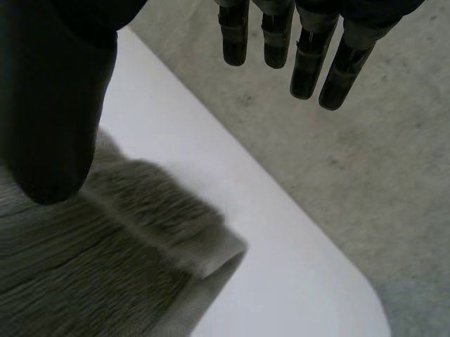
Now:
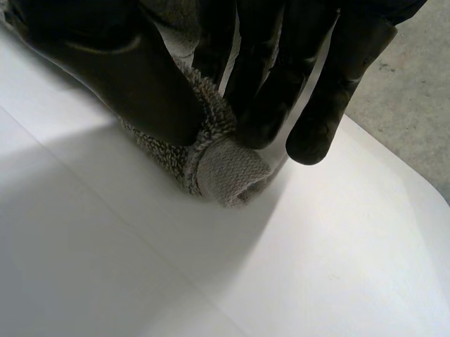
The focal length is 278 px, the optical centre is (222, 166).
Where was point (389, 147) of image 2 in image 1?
[334, 240]
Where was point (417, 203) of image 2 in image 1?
[351, 326]
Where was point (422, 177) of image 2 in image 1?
[363, 276]
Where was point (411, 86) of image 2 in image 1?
[357, 186]
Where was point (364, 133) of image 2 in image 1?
[310, 225]
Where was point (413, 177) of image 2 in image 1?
[353, 279]
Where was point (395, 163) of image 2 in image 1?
[337, 264]
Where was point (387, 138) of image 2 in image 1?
[333, 231]
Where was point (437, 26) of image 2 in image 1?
[381, 136]
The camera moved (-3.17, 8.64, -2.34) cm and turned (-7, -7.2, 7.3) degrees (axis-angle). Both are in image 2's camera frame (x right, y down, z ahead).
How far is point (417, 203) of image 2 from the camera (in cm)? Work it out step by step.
In image 1: (351, 326)
Lens distortion: small
With the camera's turn undone = (351, 326) rotated by (7, 7.2, -7.3) degrees = (405, 274)
Shift in y = 274 - 203 = 71 px
Pixels from centre = 274 - 166 = 108 px
Depth = (focal length * move down - pixels from centre * move ahead) / shift = (278 * 8.64 - 108 * (-2.34)) / 71 = (2401.92 - (-252.72)) / 71 = 2654.64 / 71 = 37.4 cm
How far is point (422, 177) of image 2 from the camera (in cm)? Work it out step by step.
In image 1: (363, 276)
Lens distortion: small
With the camera's turn undone = (363, 276) rotated by (7, 7.2, -7.3) degrees = (415, 224)
Shift in y = 224 - 177 = 47 px
Pixels from centre = 224 - 166 = 58 px
Depth = (focal length * move down - pixels from centre * move ahead) / shift = (278 * 8.64 - 58 * (-2.34)) / 47 = (2401.92 - (-135.72)) / 47 = 2537.64 / 47 = 54.0 cm
